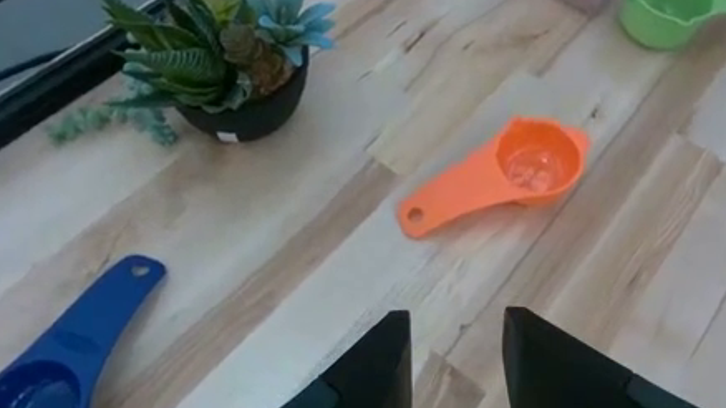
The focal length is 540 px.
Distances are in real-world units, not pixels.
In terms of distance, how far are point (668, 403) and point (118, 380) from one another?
31.8cm

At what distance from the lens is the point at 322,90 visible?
42.8 cm

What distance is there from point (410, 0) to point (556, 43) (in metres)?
0.133

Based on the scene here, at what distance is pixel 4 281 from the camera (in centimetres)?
34.5

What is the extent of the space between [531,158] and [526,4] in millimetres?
181

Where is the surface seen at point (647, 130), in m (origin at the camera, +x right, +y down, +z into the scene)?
(0.226, -0.059, 0.413)

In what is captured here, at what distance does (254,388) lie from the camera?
1.020 ft

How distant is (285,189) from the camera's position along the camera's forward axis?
381 mm

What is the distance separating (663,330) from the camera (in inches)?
12.89

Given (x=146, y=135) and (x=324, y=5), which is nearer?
(x=324, y=5)

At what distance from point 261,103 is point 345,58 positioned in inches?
4.81

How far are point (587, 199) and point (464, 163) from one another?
0.097m

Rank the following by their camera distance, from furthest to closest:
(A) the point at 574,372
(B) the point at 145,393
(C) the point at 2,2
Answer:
(C) the point at 2,2
(B) the point at 145,393
(A) the point at 574,372

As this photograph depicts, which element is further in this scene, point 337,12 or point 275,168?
point 337,12

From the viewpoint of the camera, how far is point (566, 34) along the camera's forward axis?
467 millimetres

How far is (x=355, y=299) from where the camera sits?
1.115 ft

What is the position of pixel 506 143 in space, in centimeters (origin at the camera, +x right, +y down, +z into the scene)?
(10.1, -4.2, 37.3)

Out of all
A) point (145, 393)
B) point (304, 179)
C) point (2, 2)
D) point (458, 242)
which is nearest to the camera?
point (145, 393)

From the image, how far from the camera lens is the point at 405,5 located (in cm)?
48.0

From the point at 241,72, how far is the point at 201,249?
117 mm

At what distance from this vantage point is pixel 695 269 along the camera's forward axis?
350 mm

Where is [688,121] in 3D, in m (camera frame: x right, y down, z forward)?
(0.264, -0.067, 0.417)

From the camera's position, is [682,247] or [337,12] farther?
[337,12]
